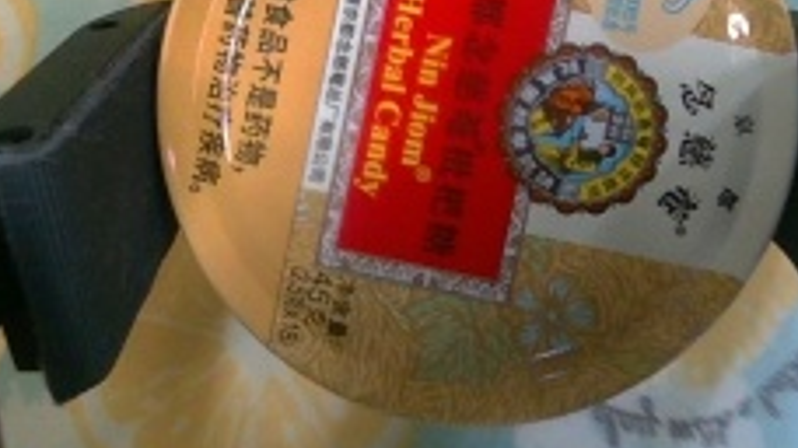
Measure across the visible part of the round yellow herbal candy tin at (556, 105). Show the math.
Physical span: about 6.3 cm
Opposite edges: (162, 105), (796, 105)
Span in pixels = 796 - 162 = 634 px
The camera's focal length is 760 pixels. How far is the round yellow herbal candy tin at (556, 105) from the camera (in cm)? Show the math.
Distance from the camera = focal length * physical span / span in pixels = 760 * 6.3 / 634 = 7.6 cm
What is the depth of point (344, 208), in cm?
7.5
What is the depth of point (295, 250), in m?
0.075
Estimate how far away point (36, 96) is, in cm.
7.1
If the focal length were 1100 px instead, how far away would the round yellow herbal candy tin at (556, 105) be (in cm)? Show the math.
Distance from the camera = focal length * physical span / span in pixels = 1100 * 6.3 / 634 = 10.9 cm
